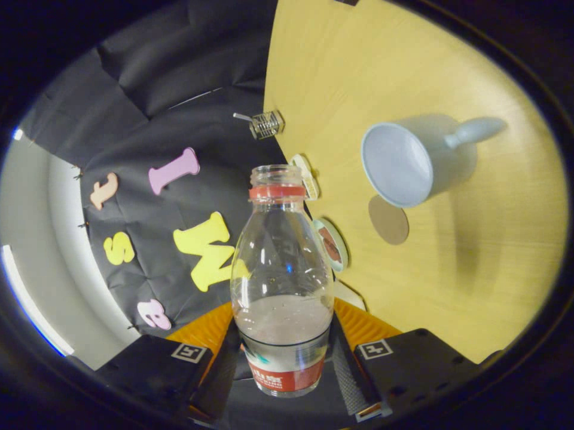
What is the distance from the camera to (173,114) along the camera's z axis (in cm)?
74.0

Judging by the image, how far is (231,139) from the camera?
0.782 meters

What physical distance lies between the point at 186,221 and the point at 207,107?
666 mm

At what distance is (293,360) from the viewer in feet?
0.265

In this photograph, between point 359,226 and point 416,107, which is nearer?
point 416,107

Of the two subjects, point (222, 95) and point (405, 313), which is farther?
point (222, 95)

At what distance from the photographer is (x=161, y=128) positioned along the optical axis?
73.6 centimetres

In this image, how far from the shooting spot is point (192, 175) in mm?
763

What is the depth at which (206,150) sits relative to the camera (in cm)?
76.9

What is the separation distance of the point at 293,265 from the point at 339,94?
10.28 inches

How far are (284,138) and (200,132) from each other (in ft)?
1.581

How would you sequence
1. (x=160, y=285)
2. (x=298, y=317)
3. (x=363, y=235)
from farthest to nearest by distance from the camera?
1. (x=160, y=285)
2. (x=363, y=235)
3. (x=298, y=317)

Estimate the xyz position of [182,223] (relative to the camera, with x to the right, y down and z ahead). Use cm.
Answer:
(-47.3, 4.4, 78.4)

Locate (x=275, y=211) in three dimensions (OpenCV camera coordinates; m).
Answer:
(-0.006, -0.002, 0.101)

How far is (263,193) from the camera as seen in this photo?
0.099 m

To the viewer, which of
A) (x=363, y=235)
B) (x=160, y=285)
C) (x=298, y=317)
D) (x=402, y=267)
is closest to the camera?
(x=298, y=317)

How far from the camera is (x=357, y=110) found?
0.646 ft

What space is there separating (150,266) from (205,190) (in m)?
0.524

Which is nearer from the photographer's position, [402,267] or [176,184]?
[402,267]

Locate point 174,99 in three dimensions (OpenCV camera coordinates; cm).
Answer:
(-58.6, -70.4, 69.2)

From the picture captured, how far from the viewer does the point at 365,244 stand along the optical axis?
1.183 ft

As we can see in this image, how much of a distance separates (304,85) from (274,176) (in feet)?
1.006

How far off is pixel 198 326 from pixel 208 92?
1128 mm
